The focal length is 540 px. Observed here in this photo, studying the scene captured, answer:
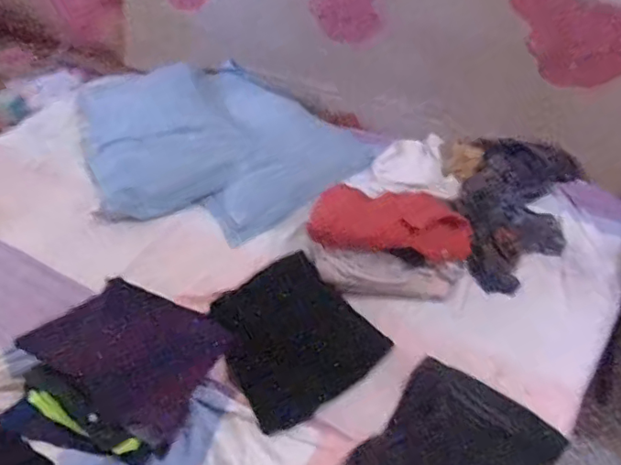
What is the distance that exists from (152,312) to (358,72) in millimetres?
962

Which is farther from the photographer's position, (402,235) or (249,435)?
(402,235)

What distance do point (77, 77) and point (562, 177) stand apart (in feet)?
6.229

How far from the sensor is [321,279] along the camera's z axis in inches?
43.02

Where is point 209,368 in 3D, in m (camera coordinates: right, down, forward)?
(-0.186, 0.250, 1.000)

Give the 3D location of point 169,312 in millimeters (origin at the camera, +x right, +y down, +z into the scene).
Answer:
(-269, 153, 1040)

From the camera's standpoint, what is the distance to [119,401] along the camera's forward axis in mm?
911

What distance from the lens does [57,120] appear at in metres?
1.848

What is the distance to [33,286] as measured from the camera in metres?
1.241

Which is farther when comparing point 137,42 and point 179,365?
point 137,42

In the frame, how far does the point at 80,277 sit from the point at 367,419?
2.406 feet

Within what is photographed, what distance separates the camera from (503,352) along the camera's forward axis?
3.399 ft

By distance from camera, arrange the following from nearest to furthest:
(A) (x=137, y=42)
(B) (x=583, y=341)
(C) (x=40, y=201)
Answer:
(B) (x=583, y=341) → (C) (x=40, y=201) → (A) (x=137, y=42)

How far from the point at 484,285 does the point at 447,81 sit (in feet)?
2.123

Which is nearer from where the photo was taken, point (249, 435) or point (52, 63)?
point (249, 435)

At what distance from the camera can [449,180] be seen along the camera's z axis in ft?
4.323

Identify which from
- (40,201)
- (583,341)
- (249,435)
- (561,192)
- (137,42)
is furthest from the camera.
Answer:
(137,42)

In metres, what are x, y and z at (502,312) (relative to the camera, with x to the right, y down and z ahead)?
(0.387, 0.162, 1.095)

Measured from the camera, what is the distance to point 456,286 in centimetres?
110.7

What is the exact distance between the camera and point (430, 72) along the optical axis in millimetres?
1518

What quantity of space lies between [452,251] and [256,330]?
436mm

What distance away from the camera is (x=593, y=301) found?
1.112 meters

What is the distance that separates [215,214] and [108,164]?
393 mm
